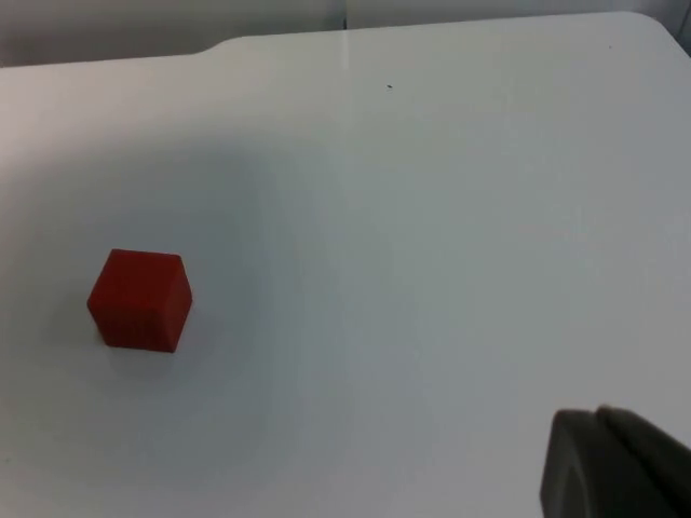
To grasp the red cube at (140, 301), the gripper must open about 7.1 centimeters.
